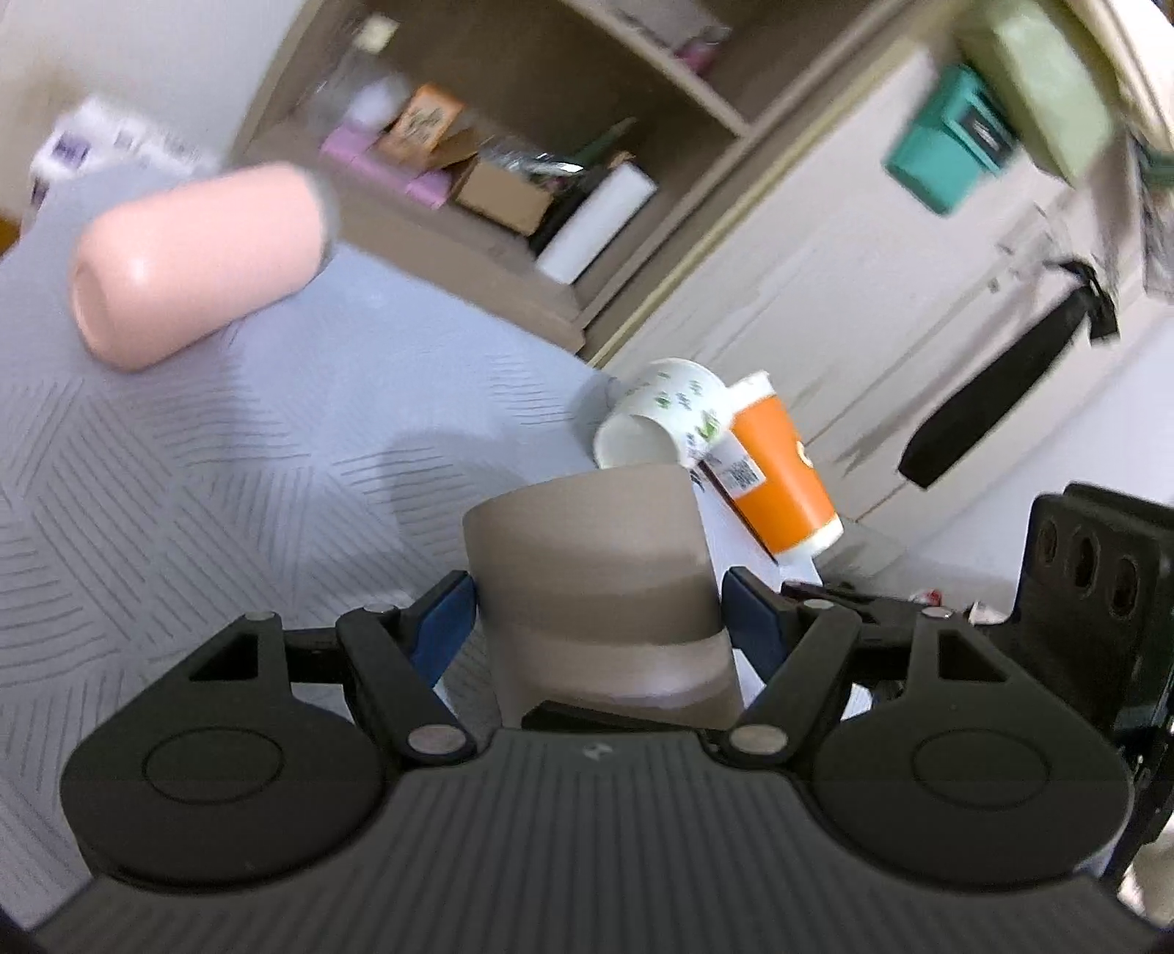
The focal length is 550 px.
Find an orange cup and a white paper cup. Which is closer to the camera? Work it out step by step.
Orange cup: pixel (760, 465), depth ≈ 37.8 cm
White paper cup: pixel (679, 409), depth ≈ 30.9 cm
Comparison: 30.9 < 37.8
Closer to the camera: white paper cup
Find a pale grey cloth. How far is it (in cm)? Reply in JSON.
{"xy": [303, 465], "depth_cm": 18.4}
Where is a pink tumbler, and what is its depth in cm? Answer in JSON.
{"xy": [169, 266], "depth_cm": 13.3}
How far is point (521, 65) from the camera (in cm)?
65.2
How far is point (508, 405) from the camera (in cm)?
29.7
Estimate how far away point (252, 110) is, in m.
0.408
